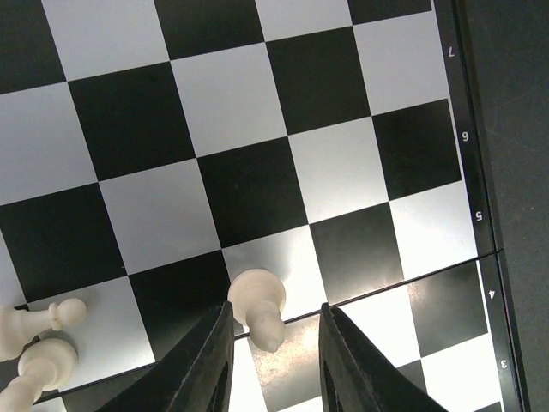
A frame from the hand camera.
Tell me whether point (449, 396) is closer to the camera than point (177, 281). Format: JSON
Answer: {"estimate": false}
How far is point (187, 329) from me, looking through this camera, in centimeters? Format: JSON
Answer: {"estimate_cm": 11.5}
depth of point (116, 372)
Report lengths in centimeters. Format: JSON
Answer: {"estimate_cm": 11.2}
